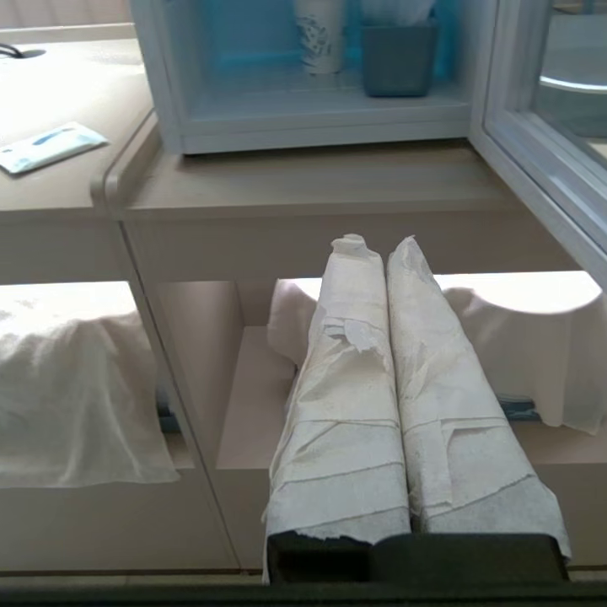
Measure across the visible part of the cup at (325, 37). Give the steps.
Actual span ≈ 5.4 cm
Edges: (299, 37), (344, 37)
Apparent span = 344 - 299 = 45 px
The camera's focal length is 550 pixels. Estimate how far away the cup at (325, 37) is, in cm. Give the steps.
Distance = focal length × actual span / apparent span = 550 × 5.4 / 45 = 66.0 cm
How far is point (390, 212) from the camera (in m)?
0.568
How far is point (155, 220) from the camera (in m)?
0.583
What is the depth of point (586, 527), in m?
1.021
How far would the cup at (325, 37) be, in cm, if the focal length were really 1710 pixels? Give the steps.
Distance = focal length × actual span / apparent span = 1710 × 5.4 / 45 = 205.2 cm
